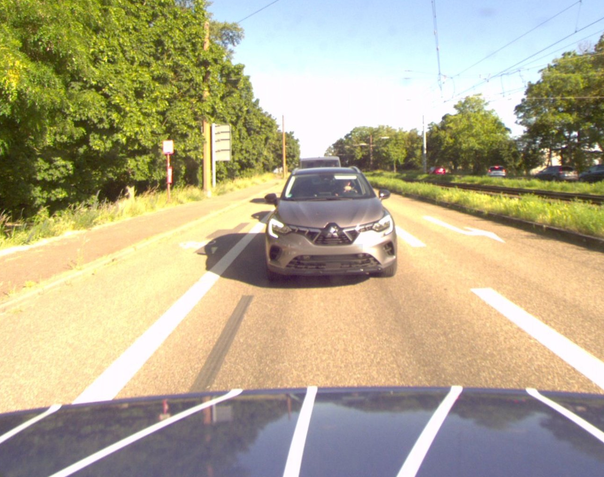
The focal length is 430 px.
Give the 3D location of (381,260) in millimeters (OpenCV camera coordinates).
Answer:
(998, 248, 5404)

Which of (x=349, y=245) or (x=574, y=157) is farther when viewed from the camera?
(x=574, y=157)

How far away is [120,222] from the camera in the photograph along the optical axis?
47.1 feet

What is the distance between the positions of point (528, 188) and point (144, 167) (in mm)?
21748

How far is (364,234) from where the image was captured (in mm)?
5345

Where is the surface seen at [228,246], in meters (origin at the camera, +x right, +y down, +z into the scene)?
(-1.64, 0.12, 9.89)

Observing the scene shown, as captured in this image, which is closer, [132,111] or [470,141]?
[132,111]

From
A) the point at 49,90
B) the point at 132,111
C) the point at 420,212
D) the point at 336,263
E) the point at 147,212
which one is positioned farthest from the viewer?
the point at 147,212

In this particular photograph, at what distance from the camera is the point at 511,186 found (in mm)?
27380

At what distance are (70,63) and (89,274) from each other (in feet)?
11.6

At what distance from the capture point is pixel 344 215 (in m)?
5.75

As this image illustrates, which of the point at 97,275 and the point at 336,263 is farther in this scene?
the point at 97,275

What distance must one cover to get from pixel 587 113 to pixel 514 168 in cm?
1506

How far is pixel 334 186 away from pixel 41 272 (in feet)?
17.2

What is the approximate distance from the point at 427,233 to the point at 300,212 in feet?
17.9

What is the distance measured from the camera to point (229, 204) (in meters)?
21.2

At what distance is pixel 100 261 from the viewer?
8363 mm

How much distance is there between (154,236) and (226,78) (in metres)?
25.5

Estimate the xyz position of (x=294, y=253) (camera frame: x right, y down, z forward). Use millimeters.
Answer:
(-77, 157, 5316)

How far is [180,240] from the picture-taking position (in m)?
11.1

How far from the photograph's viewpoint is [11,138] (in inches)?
370

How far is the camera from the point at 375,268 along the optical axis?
534cm

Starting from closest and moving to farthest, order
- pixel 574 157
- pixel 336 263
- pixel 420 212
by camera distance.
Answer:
pixel 336 263 → pixel 420 212 → pixel 574 157
